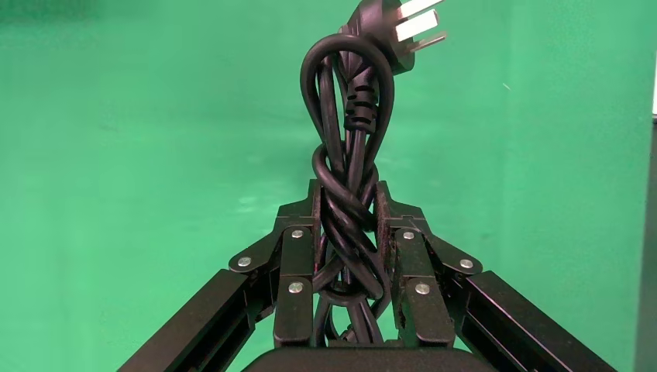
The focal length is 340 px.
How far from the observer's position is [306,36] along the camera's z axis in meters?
0.27

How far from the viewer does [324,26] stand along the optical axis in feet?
0.87

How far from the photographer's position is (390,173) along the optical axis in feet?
0.94

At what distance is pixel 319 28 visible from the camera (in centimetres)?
26.6

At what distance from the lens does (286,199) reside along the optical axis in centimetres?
28.3

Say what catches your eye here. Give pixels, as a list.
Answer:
- power cord (349, 116)
